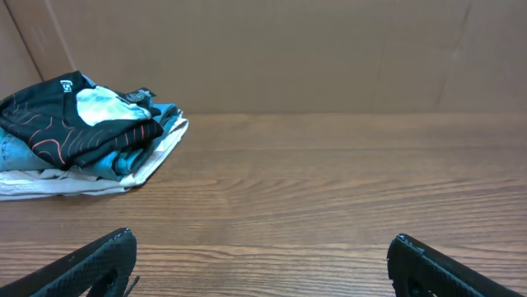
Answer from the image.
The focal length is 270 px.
To fix the centring error on the black fabric at pixel 41,120, should the camera be rotated left or right?
Left.
Say someone nudges the white cloth at pixel 25,185 straight toward the middle of the picture. Would it slide left or right?
Right.
